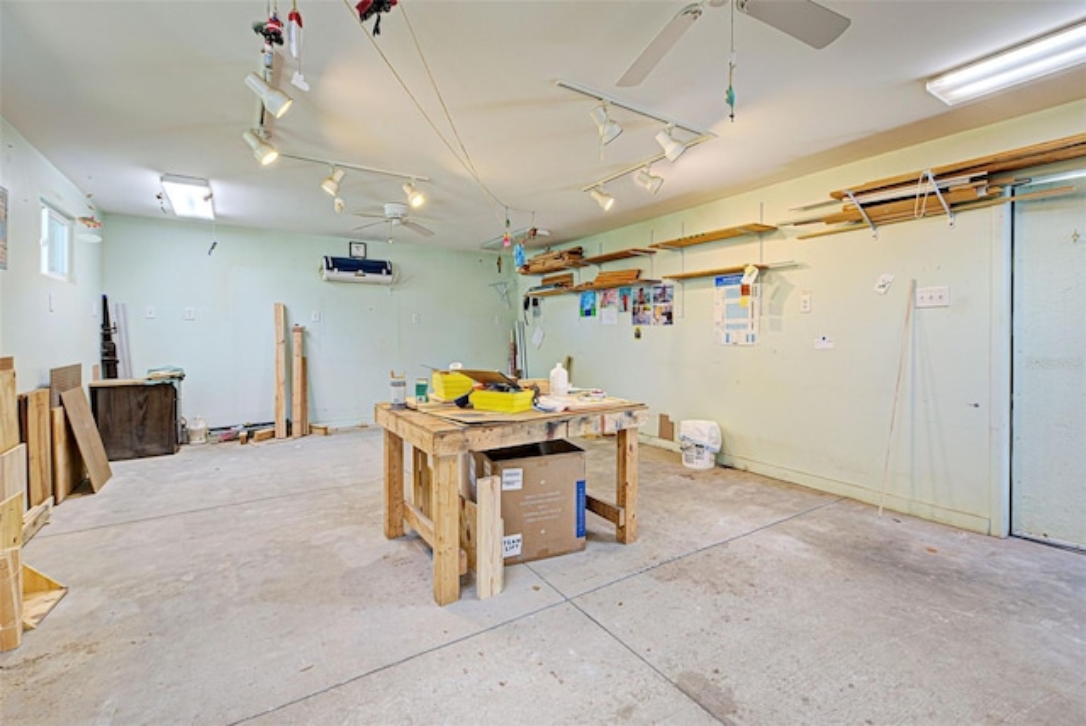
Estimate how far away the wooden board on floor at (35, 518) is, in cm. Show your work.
Edge pixels: (53, 497), (23, 546)
Actual size ≈ 33.4 cm
Size in pixels = √((53 − 23)² + (546 − 497)²) = 57 px
Focal length ≈ 470 px
Depth = focal length × actual size ÷ size in pixels = 470 × 33.4 ÷ 57 = 275.4 cm
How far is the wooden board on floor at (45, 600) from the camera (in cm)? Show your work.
Edge pixels: (26, 564), (27, 631)
Actual size ≈ 28.9 cm
Size in pixels = √((27 − 26)² + (631 − 564)²) = 67 px
Depth = focal length × actual size ÷ size in pixels = 470 × 28.9 ÷ 67 = 202.7 cm
